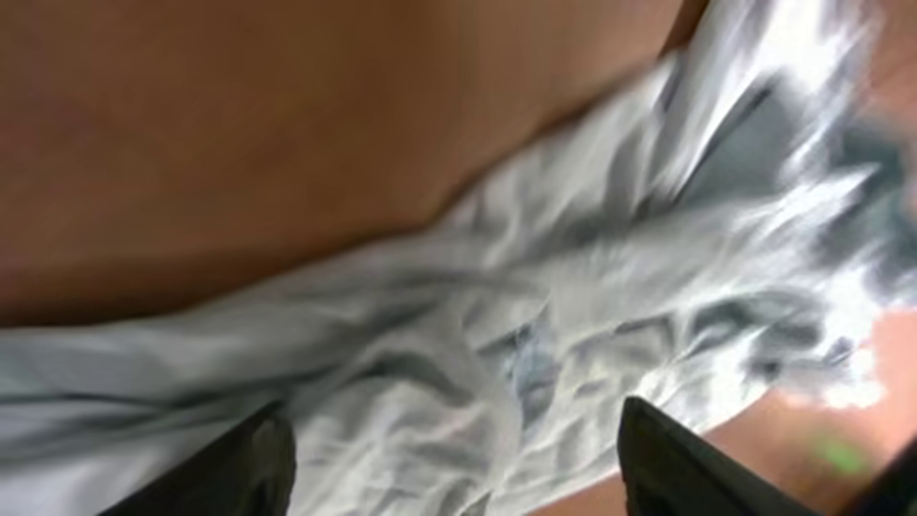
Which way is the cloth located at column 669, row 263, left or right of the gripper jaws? Right.
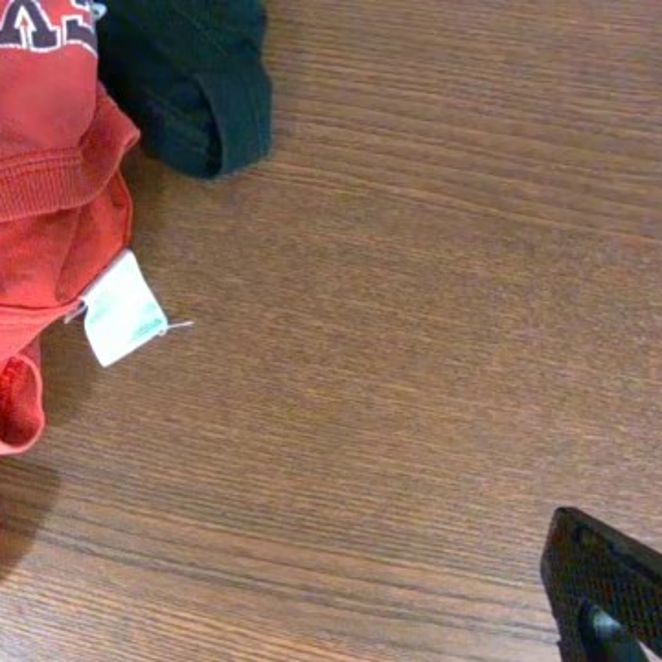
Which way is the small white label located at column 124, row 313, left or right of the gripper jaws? Left.
